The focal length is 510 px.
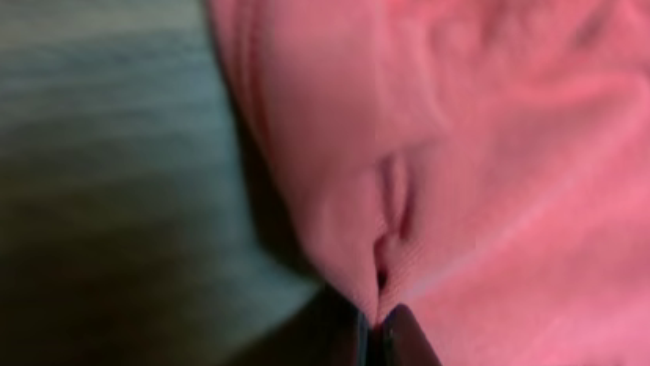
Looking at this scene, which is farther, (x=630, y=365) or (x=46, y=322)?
(x=630, y=365)

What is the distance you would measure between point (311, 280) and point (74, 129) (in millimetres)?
50

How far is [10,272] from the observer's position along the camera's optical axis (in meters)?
0.09

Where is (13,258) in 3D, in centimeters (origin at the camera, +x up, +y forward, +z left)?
(-1.2, 9.0, 5.1)

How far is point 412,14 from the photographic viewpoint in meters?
0.11

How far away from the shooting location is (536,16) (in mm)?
117

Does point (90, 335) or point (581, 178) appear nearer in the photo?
point (90, 335)

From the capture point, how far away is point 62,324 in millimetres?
91

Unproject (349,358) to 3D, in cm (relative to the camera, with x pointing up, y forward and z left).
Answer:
(-2.4, 7.1, -0.4)

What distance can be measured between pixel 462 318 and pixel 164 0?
88 mm

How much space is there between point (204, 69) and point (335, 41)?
0.03 m

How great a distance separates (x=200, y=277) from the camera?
96mm

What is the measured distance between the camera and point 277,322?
99 millimetres

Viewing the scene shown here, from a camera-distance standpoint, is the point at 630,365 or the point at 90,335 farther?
the point at 630,365

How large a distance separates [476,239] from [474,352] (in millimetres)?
24

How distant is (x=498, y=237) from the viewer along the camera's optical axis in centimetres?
11.0

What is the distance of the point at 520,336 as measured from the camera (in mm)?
111

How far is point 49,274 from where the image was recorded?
91 mm

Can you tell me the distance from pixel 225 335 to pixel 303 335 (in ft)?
0.05

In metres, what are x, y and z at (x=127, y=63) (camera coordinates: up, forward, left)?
(0.022, 0.095, 0.036)

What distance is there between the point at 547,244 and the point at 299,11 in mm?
76
